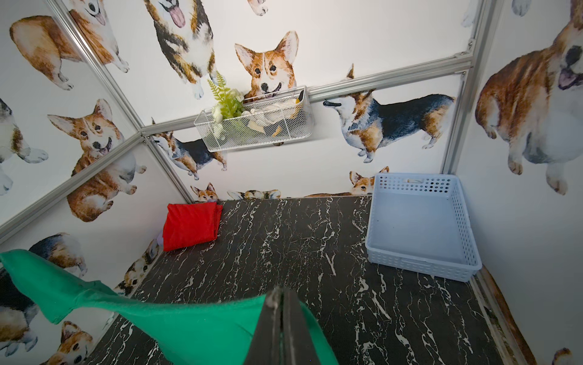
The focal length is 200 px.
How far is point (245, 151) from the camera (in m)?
0.894
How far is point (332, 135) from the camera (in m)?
0.764
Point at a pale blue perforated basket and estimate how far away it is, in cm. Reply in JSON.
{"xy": [419, 224], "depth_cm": 67.3}
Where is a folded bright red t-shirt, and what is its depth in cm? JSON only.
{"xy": [190, 226], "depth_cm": 92.8}
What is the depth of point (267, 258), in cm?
75.2
